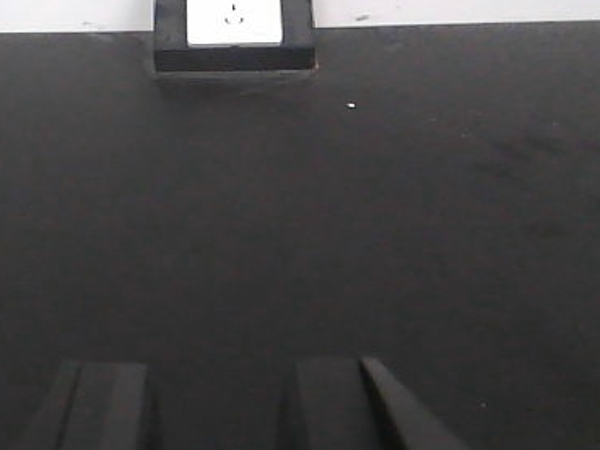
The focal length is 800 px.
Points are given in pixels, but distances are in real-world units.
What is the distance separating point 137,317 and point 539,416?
23.1 cm

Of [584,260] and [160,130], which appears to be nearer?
[584,260]

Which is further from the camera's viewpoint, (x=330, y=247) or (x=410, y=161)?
(x=410, y=161)

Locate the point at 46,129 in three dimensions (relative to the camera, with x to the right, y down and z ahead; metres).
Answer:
(-0.208, -0.079, 0.640)

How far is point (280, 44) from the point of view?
716mm

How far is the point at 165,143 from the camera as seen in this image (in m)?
0.63

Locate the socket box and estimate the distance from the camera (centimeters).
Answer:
(231, 15), 72.0 centimeters

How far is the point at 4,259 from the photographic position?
0.52 metres

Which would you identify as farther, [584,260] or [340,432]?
[584,260]

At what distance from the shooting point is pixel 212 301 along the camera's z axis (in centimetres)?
49.7

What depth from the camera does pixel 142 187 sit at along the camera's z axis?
585mm

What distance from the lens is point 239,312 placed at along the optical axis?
0.49 m

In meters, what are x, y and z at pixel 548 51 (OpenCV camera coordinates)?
(0.230, -0.163, 0.777)

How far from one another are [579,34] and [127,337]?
55.9 cm

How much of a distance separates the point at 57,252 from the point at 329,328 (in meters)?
0.19

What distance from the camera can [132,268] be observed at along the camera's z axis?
515mm

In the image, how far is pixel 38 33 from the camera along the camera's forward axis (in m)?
0.77

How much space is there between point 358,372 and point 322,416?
0.038 ft
